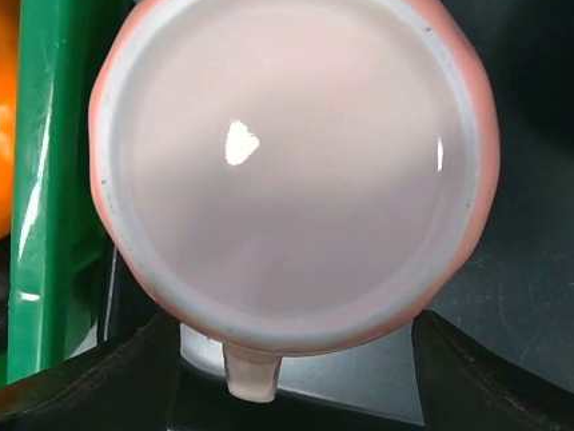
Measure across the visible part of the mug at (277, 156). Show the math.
Real span ≈ 7.6 cm
Opposite edges: (127, 264), (458, 28)
Span in the image = √((458 - 127)² + (264 - 28)²) = 407 px
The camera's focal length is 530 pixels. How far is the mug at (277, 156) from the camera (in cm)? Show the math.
Depth = focal length · real span / span in the image = 530 · 7.6 / 407 = 9.9 cm
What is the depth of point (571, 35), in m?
0.17
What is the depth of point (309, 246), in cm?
10.1
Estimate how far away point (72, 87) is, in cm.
12.5
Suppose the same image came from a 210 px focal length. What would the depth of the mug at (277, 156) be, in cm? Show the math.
Depth = focal length · real span / span in the image = 210 · 7.6 / 407 = 3.9 cm
